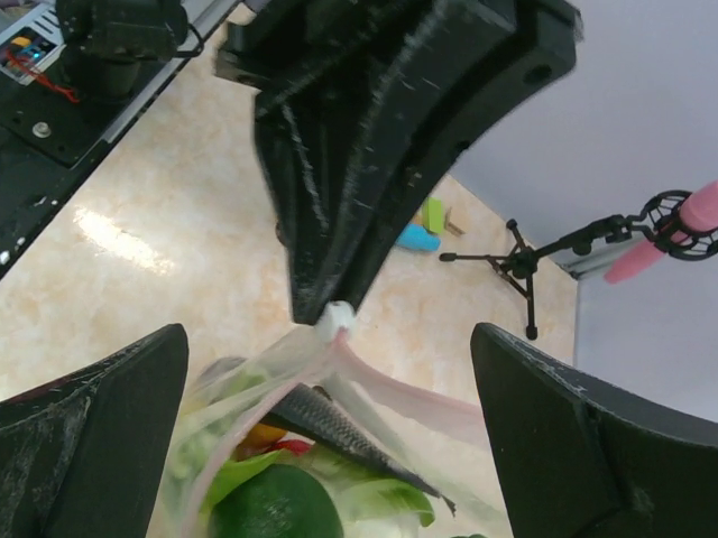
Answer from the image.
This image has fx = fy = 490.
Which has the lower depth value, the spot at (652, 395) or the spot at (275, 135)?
the spot at (275, 135)

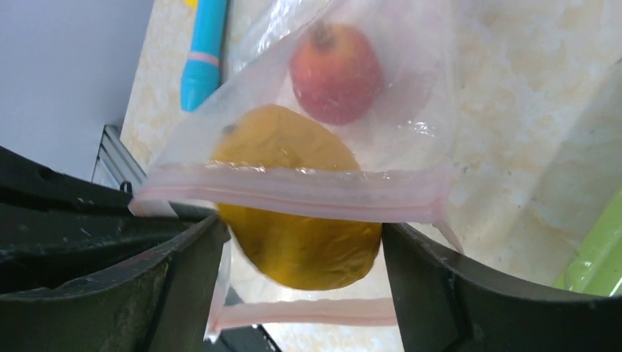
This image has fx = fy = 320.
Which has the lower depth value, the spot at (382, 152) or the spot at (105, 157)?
the spot at (382, 152)

